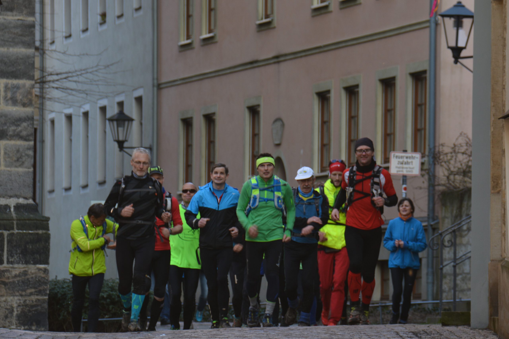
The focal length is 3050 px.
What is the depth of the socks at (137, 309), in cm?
2870.0
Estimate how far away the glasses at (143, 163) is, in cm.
2870.0
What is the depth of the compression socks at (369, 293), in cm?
2835.0
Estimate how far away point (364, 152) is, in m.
28.276
